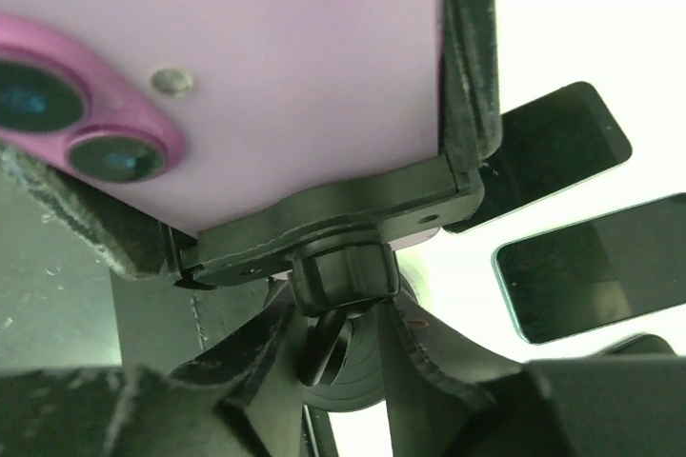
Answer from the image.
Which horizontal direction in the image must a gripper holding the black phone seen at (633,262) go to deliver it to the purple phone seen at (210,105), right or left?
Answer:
left
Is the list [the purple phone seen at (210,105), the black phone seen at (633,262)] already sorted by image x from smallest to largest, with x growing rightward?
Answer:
yes
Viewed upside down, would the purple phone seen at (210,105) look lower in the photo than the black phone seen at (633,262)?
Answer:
yes
